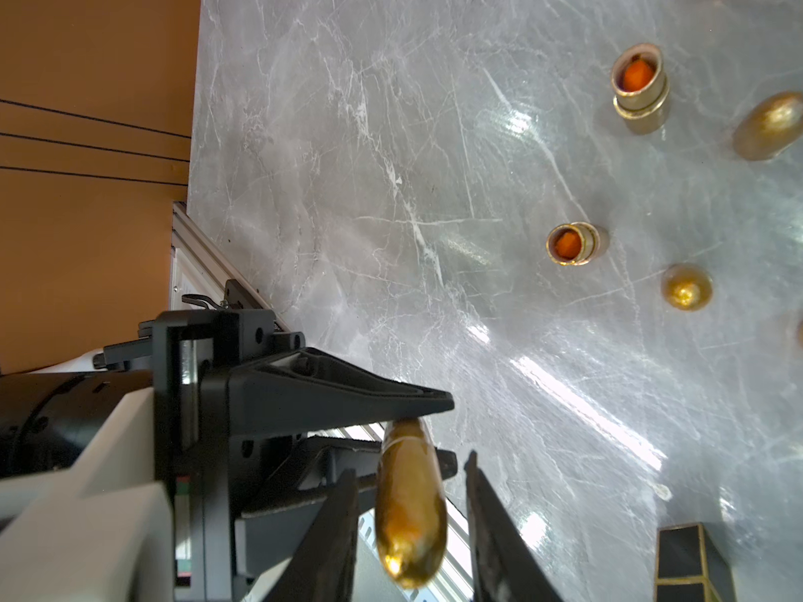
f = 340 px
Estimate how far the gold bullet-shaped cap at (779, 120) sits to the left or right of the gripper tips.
127 mm to the right.

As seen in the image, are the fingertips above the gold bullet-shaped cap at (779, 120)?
No.

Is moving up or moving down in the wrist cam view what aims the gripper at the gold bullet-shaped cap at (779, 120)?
Up.

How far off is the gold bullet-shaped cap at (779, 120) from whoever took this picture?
118 mm.

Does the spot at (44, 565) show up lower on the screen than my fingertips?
Yes.

